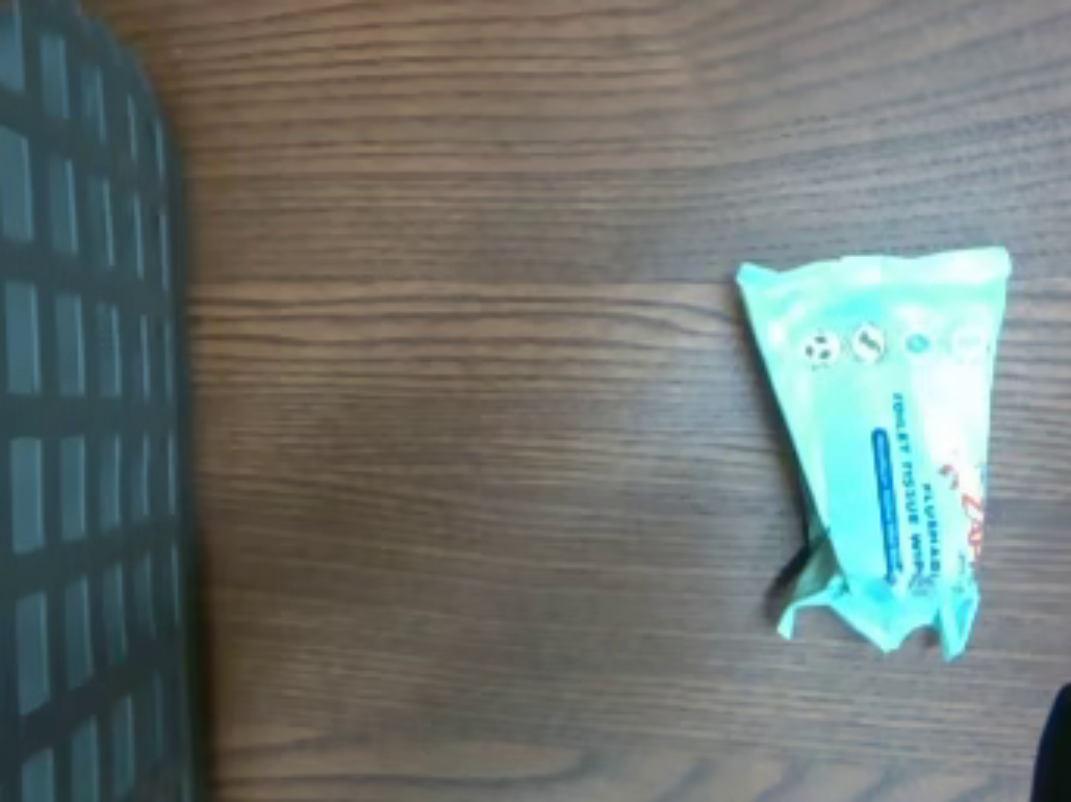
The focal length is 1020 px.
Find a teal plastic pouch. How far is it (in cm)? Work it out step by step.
Location: (872, 326)
Edges: (873, 255), (899, 641)
Apparent size = √((899 - 873)² + (641 - 255)²) = 387 px
Real size ≈ 12.7 cm
Depth = focal length · real size / apparent size = 1020 · 12.7 / 387 = 33.5 cm
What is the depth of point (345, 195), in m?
0.372
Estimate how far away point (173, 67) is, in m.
0.384
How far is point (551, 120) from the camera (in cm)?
36.1
